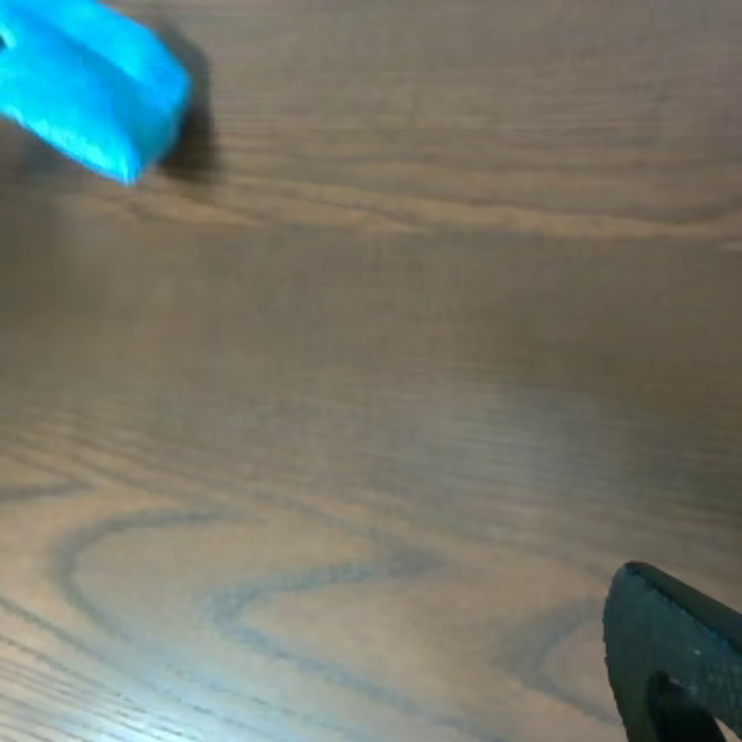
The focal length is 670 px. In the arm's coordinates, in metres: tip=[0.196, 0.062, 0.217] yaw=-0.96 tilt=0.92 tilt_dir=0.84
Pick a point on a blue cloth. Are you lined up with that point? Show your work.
Blue cloth: pixel (85, 81)
Where the gripper would land, going straight down: (424, 671)
Offset right in the image ≈ -0.158 m
Offset up in the image ≈ 0.308 m
Image right, in the arm's axes = (cos(yaw), sin(yaw)) = (cos(-0.96), sin(-0.96)) = (0.574, -0.819)
Image up, in the arm's axes = (-sin(yaw), cos(yaw)) = (0.819, 0.574)
Move = offset right · image right + offset up · image up = -0.158 · (0.574, -0.819) + 0.308 · (0.819, 0.574) = (0.162, 0.306) m
Target = tip + move = (0.196, 0.062) + (0.162, 0.306) = (0.358, 0.368) m
Length of the move = √(0.162² + 0.306²) = 0.346 m
Lined up (within 0.02 m)? 0.346 ≥ 0.02, so no
